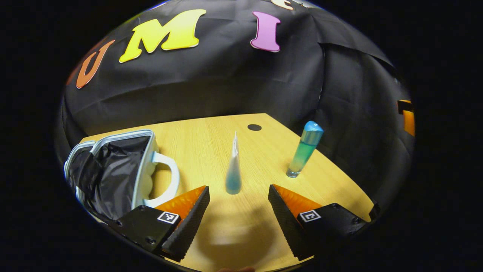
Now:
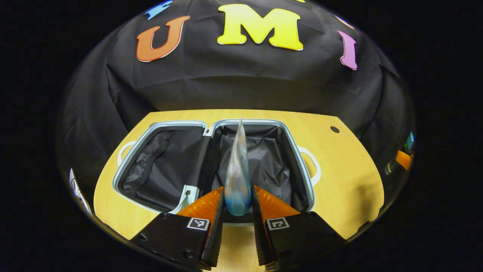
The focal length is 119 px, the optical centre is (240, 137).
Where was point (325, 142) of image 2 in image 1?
[230, 145]
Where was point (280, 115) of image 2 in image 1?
[182, 123]
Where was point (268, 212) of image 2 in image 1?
on the gripper
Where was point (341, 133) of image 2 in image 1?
[264, 130]
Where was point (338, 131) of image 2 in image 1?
[259, 128]
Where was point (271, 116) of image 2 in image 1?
[170, 126]
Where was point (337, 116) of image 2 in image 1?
[265, 112]
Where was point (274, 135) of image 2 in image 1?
hidden
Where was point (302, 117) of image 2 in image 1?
[209, 122]
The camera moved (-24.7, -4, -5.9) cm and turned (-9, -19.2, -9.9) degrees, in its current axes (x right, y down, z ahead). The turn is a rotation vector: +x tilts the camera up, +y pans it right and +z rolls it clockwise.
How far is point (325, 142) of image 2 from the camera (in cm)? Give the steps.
Same point in image 1: (230, 145)
Lens distortion: too large to triangulate
Estimated depth: about 39.1 cm
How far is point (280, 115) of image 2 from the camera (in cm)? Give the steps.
Same point in image 1: (182, 123)
Lens distortion: too large to triangulate
Estimated depth: about 51.9 cm
